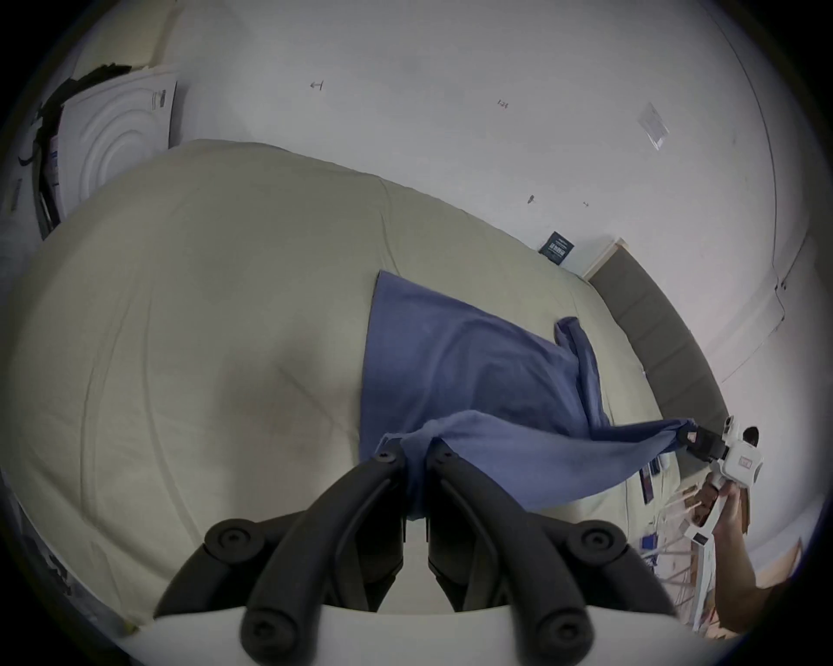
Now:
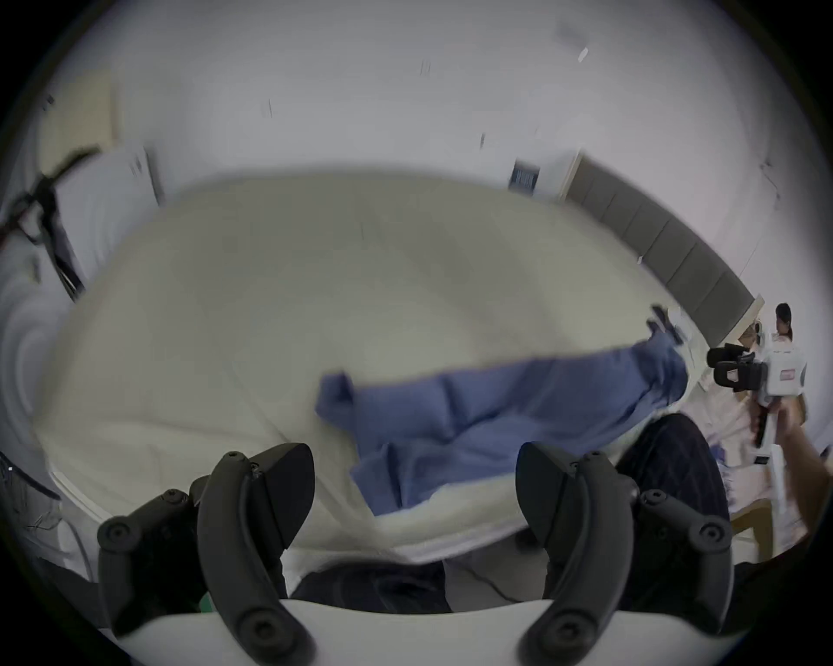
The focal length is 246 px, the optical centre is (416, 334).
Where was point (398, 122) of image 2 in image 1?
[450, 150]
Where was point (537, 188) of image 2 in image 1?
[565, 262]
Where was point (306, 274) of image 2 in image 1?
[286, 362]
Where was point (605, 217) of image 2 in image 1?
[622, 317]
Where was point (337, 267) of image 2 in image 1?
[332, 362]
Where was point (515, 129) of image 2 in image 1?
[565, 198]
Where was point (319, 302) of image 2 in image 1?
[297, 424]
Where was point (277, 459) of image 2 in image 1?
on the gripper
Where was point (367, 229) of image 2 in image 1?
[384, 295]
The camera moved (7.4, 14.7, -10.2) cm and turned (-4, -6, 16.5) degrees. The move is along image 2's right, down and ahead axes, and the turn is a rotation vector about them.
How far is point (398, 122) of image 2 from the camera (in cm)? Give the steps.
Match in image 1: (450, 150)
Lens distortion: too large to triangulate
Depth ~ 80.9 cm
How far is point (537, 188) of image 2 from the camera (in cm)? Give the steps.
Match in image 1: (565, 262)
Lens distortion: too large to triangulate
Depth ~ 116.3 cm
